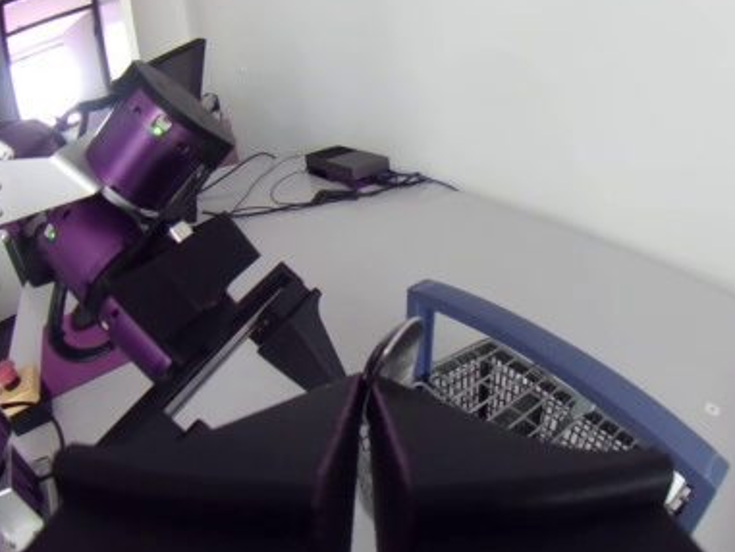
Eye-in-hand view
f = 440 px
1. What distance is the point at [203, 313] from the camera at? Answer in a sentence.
Seen from the camera, the point at [203, 313] lies at a depth of 7.7 inches.
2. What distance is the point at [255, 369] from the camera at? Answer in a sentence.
Seen from the camera, the point at [255, 369] lies at a depth of 20.9 inches.
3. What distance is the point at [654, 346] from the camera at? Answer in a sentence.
Seen from the camera, the point at [654, 346] lies at a depth of 18.1 inches.
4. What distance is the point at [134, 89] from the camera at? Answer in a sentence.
Seen from the camera, the point at [134, 89] lies at a depth of 6.7 inches.
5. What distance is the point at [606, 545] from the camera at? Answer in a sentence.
Seen from the camera, the point at [606, 545] lies at a depth of 1.3 inches.
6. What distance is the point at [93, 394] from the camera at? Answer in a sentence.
Seen from the camera, the point at [93, 394] lies at a depth of 20.0 inches.
